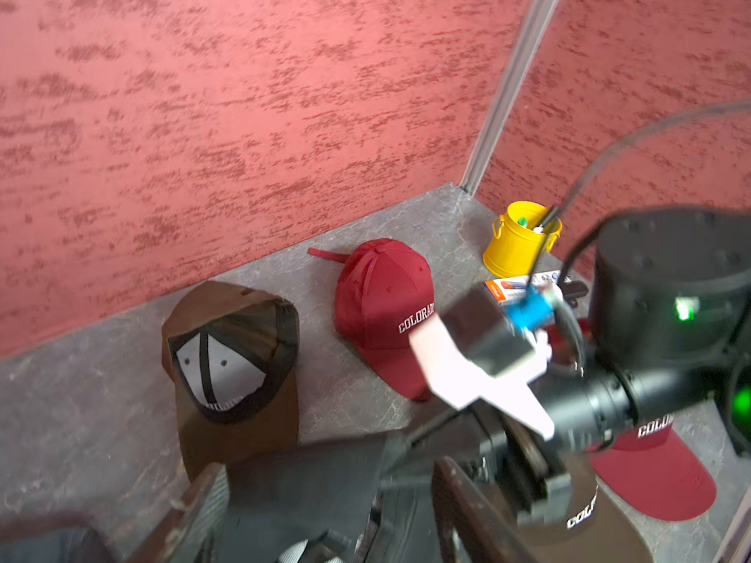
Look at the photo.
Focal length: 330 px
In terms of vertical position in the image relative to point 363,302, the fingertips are further down.
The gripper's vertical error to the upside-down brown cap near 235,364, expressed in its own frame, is 23.4 cm down.
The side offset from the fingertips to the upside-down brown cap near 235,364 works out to 14.4 cm left.
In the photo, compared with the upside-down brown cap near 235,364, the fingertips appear lower.
